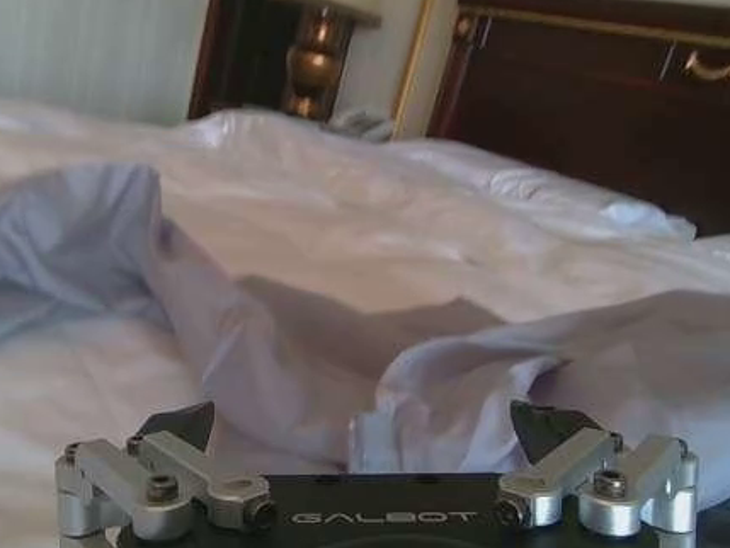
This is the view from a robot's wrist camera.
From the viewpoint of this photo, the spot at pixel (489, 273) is 888 mm away.
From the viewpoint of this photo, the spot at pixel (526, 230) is 1014 mm away.
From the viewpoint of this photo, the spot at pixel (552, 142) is 2051 mm away.
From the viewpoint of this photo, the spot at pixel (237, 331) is 379 mm away.
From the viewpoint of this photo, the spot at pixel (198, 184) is 1014 mm away.
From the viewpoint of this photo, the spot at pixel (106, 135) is 1225 mm away.
